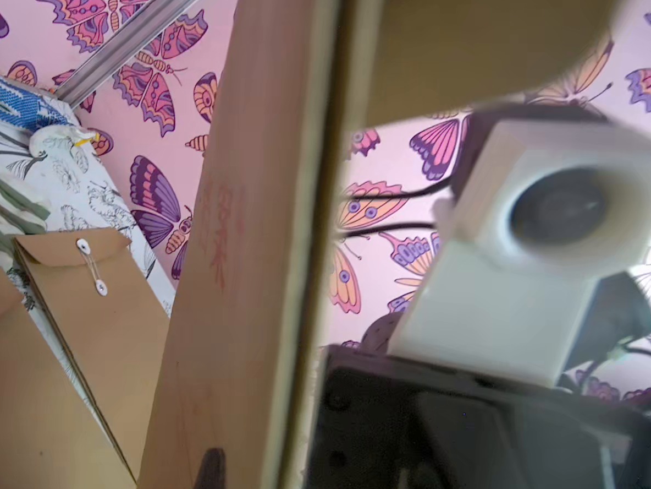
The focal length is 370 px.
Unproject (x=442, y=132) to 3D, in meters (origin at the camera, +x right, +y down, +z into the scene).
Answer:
(0.192, -0.182, 0.741)

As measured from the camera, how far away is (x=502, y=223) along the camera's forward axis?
0.372 feet

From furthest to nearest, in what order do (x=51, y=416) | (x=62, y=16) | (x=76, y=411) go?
(x=62, y=16) > (x=76, y=411) > (x=51, y=416)

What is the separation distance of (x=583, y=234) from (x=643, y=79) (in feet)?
2.559

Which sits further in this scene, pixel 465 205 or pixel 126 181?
pixel 126 181

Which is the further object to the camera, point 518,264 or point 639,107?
point 639,107

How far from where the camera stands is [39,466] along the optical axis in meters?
0.275

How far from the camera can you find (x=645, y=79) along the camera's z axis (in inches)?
29.05

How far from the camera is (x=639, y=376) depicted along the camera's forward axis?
801 mm

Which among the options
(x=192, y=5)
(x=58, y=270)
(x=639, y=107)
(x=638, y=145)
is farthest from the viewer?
(x=639, y=107)

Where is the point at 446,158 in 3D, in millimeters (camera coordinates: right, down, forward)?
(200, -142, 747)

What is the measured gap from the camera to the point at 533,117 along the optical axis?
0.114 metres

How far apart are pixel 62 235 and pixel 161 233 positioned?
0.995 feet

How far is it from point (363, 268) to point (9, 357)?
60.7 cm

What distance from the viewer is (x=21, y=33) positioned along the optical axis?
480mm

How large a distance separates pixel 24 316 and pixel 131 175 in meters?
0.451

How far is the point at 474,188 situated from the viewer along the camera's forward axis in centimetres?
11.4

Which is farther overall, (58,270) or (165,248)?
(165,248)

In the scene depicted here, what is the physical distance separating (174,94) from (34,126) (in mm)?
272

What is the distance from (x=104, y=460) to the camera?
13.62 inches

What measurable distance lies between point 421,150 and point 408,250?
0.565 ft

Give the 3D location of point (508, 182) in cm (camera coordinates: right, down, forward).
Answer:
(4.3, -1.4, 10.8)

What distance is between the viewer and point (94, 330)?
41.7cm
